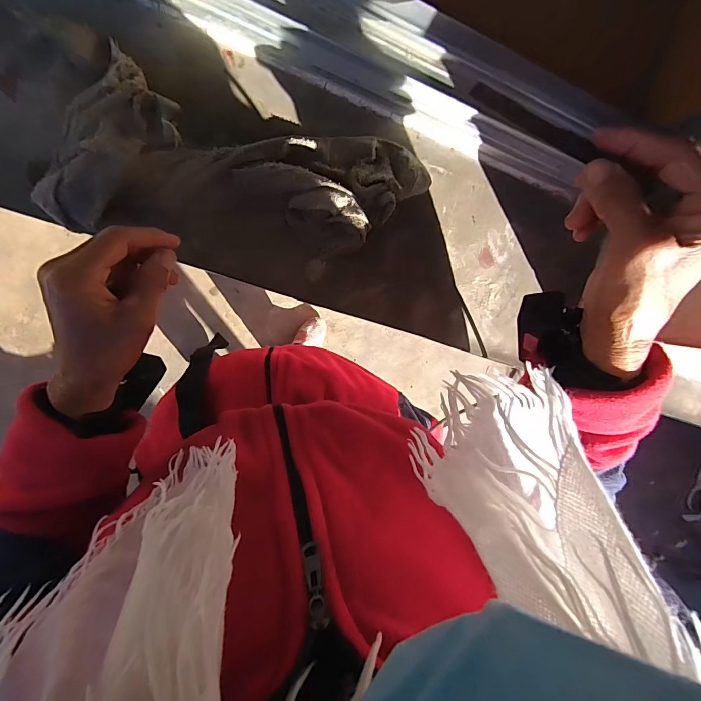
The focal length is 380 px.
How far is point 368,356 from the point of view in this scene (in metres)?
1.424

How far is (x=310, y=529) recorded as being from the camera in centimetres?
20.0

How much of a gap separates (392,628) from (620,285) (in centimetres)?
21.5

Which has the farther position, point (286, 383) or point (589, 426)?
point (286, 383)

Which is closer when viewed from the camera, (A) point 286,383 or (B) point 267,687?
(B) point 267,687

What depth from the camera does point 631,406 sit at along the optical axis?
0.816 ft

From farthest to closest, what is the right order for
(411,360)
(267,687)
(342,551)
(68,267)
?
(411,360) → (68,267) → (342,551) → (267,687)

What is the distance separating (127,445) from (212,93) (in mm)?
307

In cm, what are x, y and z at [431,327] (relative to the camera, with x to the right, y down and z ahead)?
(9.1, -2.6, 42.4)

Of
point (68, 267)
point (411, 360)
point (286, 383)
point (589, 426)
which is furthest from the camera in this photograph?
point (411, 360)

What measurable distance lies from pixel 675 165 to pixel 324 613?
0.939 ft

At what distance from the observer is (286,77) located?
0.343 m

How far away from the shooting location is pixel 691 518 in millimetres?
1628

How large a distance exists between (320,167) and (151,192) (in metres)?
0.151

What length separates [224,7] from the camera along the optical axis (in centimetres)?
30.4

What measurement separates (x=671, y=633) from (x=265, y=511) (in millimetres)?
173

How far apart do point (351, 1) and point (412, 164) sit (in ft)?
0.453

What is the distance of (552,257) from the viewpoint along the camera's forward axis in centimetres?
40.1

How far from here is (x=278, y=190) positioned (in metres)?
0.341

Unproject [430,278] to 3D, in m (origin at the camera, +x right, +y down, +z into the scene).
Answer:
(0.087, -0.079, 0.413)

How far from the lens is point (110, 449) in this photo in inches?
10.45

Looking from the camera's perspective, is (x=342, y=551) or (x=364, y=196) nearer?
(x=342, y=551)

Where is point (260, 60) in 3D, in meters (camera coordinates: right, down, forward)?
(-0.079, -0.256, 0.333)
